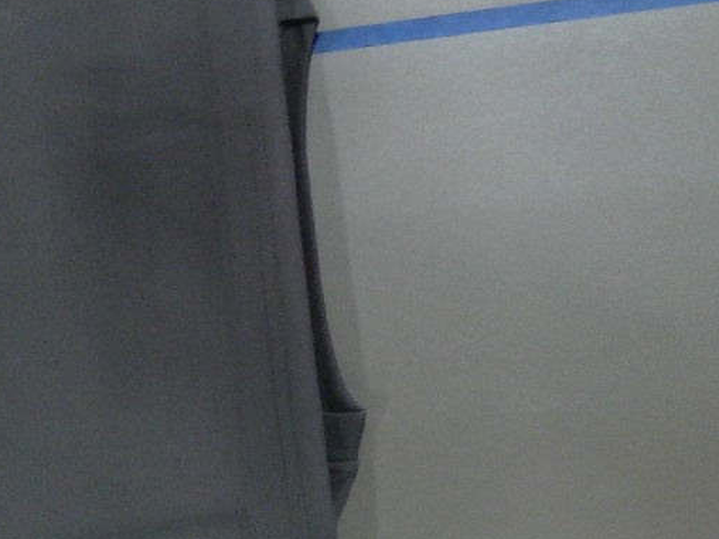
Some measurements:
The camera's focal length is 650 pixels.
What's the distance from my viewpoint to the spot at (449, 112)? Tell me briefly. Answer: Around 27.1 cm.
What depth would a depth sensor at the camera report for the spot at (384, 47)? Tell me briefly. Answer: Maybe 27.9 cm.
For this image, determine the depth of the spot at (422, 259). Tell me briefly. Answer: Looks like 26.5 cm.
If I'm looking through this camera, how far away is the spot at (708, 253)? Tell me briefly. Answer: Its depth is about 24.8 cm.
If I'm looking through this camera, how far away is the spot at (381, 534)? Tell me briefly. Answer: Roughly 25.6 cm from the viewpoint.
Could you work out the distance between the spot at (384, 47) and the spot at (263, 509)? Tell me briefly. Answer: Somewhere around 19.8 cm.
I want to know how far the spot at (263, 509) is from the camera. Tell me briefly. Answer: 26.3 cm, roughly.
